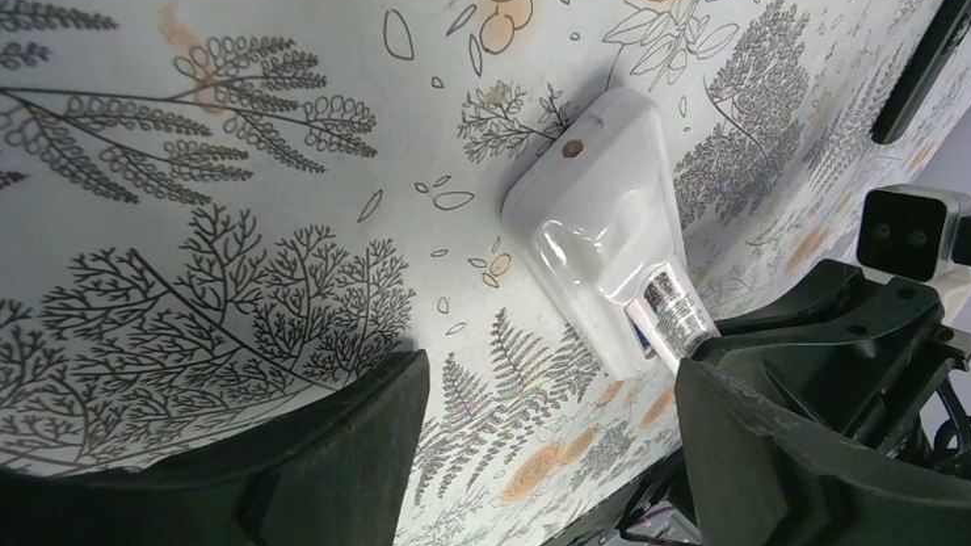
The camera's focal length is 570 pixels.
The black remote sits 33cm from the gripper's fingertips.
